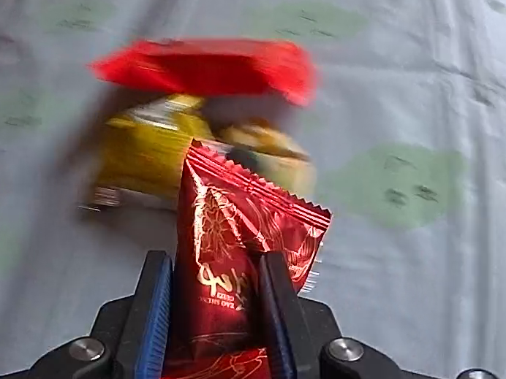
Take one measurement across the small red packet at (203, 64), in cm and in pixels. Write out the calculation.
True size ≈ 11.7 cm
Opposite edges: (105, 57), (315, 74)
Apparent size = sqrt((315 - 105)^2 + (74 - 57)^2) = 211 px
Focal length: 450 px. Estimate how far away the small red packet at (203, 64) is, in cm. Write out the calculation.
Distance = focal length * true size / apparent size = 450 * 11.7 / 211 = 25.0 cm
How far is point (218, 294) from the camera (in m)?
0.112
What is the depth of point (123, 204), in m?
0.225
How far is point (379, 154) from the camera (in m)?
0.208
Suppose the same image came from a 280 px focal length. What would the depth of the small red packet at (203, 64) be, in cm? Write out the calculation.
Distance = focal length * true size / apparent size = 280 * 11.7 / 211 = 15.5 cm
